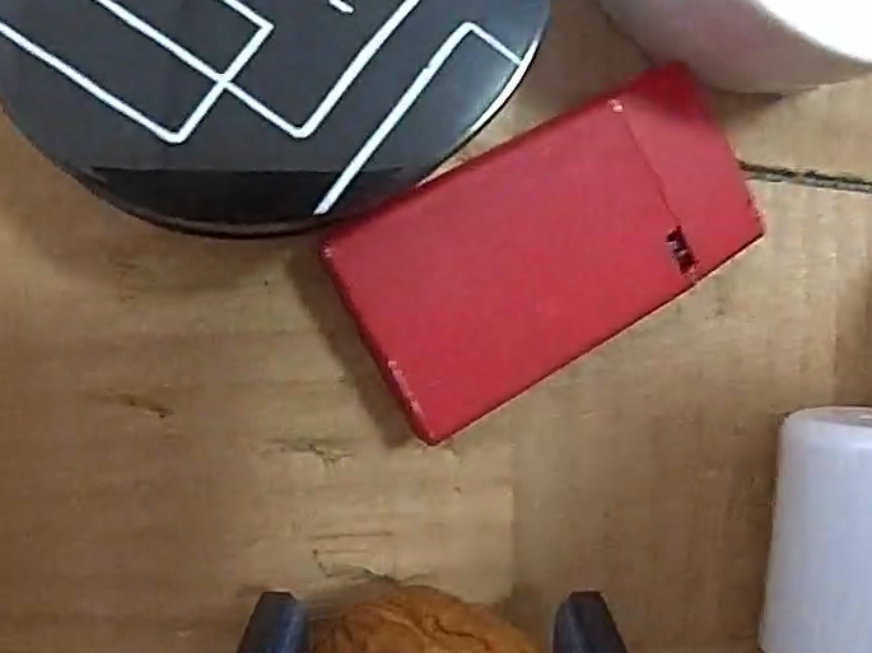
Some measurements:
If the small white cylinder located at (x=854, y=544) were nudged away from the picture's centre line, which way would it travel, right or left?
Right.
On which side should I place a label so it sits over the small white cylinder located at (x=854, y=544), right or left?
Right.
